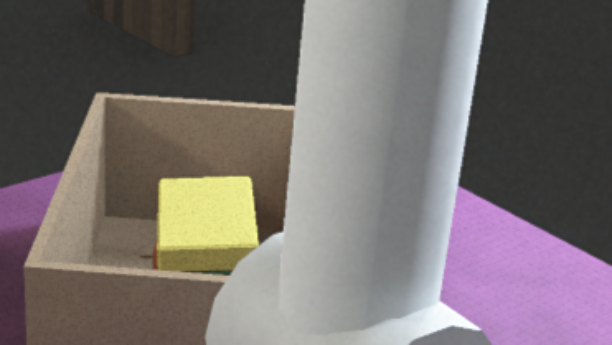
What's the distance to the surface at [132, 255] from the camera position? 109.1 centimeters
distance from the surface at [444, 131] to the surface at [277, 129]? 52.6 centimeters
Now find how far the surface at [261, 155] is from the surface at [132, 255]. 14.2 centimeters
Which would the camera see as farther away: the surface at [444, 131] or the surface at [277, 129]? the surface at [277, 129]
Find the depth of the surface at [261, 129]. 110.9 centimeters
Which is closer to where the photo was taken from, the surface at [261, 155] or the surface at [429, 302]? the surface at [429, 302]
